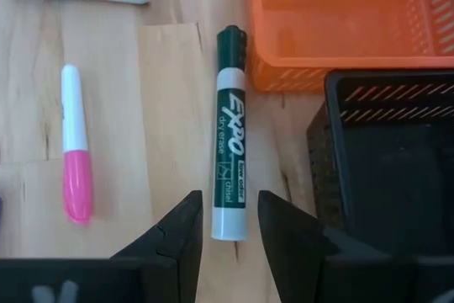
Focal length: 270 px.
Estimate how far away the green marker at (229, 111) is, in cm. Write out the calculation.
True size ≈ 11.8 cm
Opposite edges: (229, 26), (229, 240)
Size in pixels = 240 − 26 = 214 px
Depth = focal length × true size ÷ size in pixels = 270 × 11.8 ÷ 214 = 14.9 cm
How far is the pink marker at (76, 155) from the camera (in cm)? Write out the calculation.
True size ≈ 8.7 cm
Opposite edges: (75, 66), (78, 223)
Size in pixels = √((78 − 75)² + (223 − 66)²) = 157 px
Depth = focal length × true size ÷ size in pixels = 270 × 8.7 ÷ 157 = 15.0 cm
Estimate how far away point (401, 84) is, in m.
0.122
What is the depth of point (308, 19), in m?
0.176
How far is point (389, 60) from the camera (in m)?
0.112
